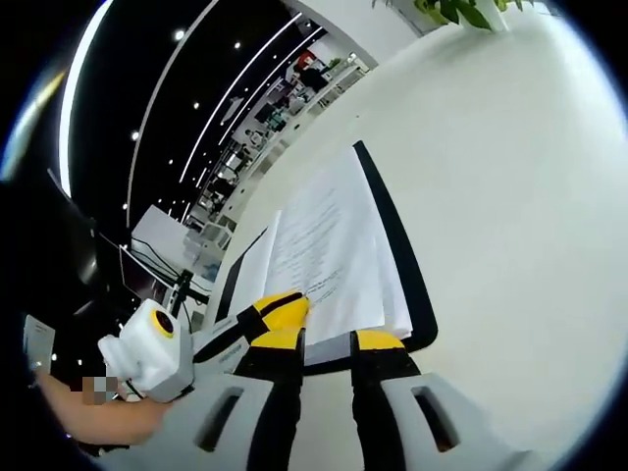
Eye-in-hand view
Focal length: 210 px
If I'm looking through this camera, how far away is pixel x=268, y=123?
approx. 199.1 inches
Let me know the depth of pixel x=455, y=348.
approx. 3.3 inches
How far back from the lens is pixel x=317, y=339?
approx. 5.8 inches
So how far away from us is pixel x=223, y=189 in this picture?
approx. 173.3 inches
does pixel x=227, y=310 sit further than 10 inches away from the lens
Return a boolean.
true
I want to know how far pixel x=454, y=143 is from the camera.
approx. 6.0 inches
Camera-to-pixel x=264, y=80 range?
approx. 188.8 inches
